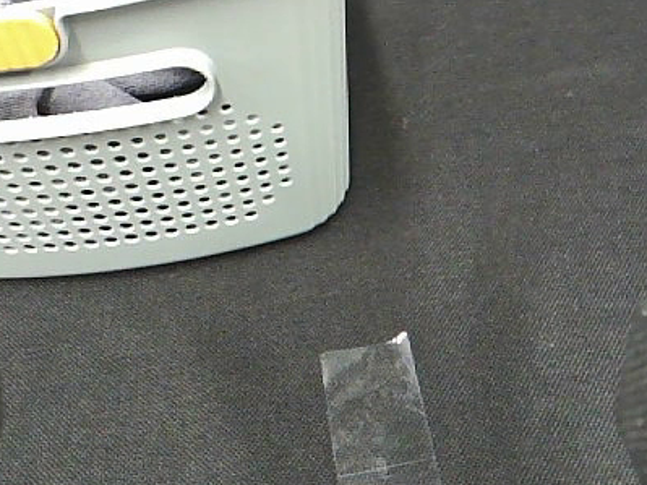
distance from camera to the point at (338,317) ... 16.3 in
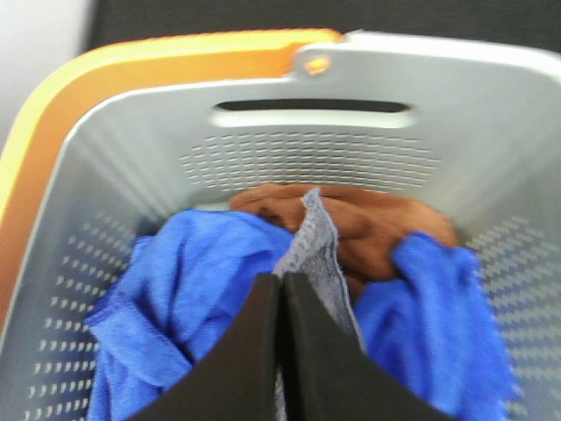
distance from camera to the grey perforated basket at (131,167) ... 10.4 in
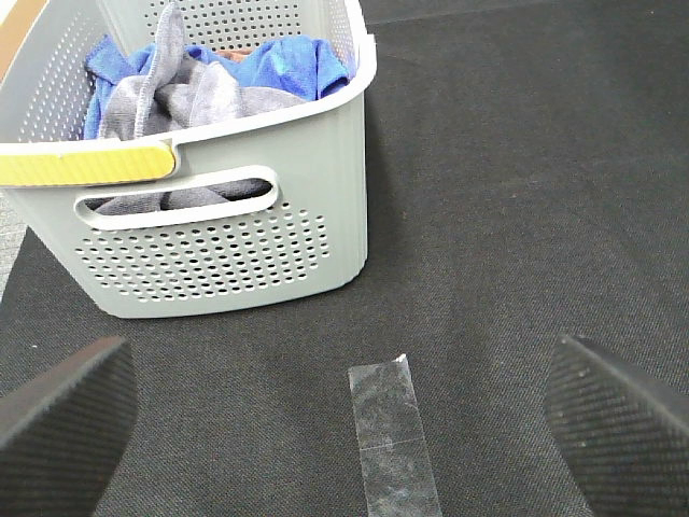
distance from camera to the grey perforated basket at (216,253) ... 14.5 in
